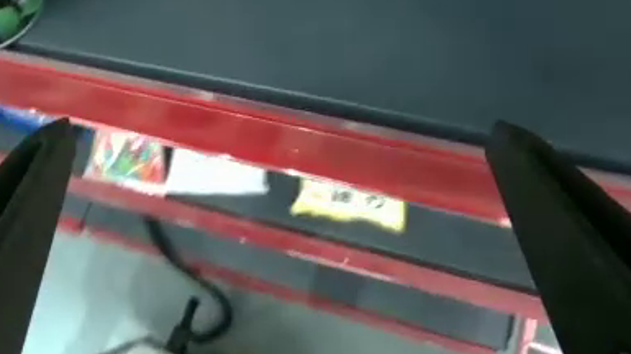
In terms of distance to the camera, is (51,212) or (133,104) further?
(133,104)

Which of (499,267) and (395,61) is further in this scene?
(499,267)

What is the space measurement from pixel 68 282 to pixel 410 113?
1.142m

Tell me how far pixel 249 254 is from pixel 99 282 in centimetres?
37.0

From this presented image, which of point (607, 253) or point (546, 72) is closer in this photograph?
point (607, 253)

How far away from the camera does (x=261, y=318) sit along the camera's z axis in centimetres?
112.1

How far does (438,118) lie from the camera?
0.251 m

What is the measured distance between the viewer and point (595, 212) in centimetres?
9.6

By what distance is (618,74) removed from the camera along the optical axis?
0.251 meters

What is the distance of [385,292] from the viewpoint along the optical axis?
1.059 m

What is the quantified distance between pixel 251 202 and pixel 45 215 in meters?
0.600

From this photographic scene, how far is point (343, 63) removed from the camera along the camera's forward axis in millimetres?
263

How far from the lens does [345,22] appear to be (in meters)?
0.270

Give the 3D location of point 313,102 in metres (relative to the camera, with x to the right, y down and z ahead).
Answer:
(-0.001, -0.036, 0.259)

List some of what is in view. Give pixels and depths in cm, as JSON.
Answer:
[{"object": "red shelf lip", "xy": [256, 122], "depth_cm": 26.9}]

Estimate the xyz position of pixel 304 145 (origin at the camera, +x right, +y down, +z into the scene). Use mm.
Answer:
(-6, -16, 275)

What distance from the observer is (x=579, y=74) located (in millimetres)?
252

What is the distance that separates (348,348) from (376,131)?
2.997 feet
